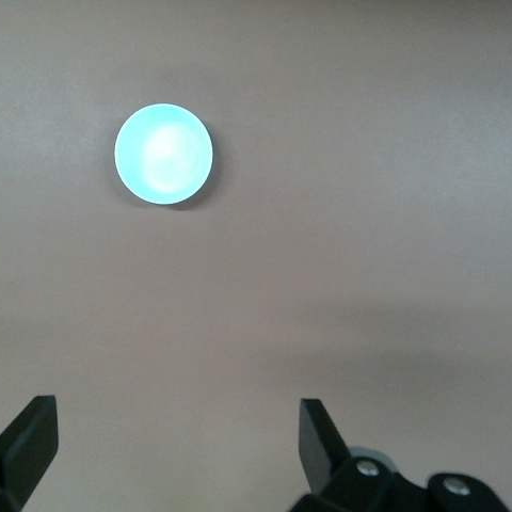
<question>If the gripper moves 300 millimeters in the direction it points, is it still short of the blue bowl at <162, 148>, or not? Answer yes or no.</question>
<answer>yes</answer>
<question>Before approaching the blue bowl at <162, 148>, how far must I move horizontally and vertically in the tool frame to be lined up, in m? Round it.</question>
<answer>It's 0.05 meters to the left and 0.16 meters up.</answer>
